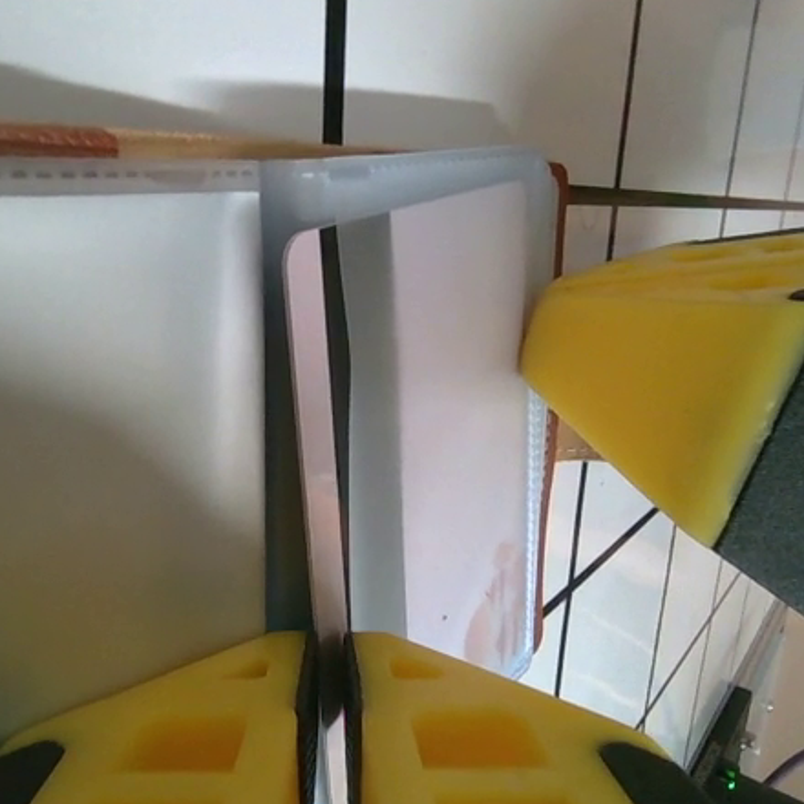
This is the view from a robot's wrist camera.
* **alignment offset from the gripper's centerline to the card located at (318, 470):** Left by 0.2 cm, up by 2.6 cm.
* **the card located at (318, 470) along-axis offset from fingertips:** 0.5 cm.
